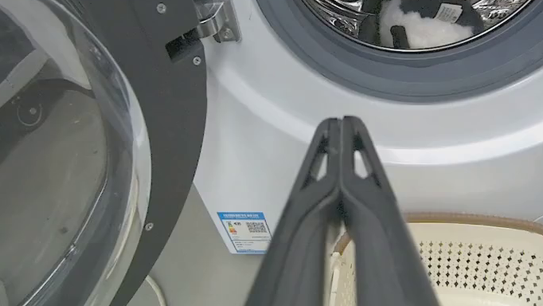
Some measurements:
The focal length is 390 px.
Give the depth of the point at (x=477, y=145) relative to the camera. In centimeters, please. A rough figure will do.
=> 42 cm
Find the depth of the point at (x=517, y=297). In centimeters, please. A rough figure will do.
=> 51 cm
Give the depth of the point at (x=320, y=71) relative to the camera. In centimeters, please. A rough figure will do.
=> 42 cm
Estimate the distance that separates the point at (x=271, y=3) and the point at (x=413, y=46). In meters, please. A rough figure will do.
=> 0.23 m
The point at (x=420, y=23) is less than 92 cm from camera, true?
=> yes
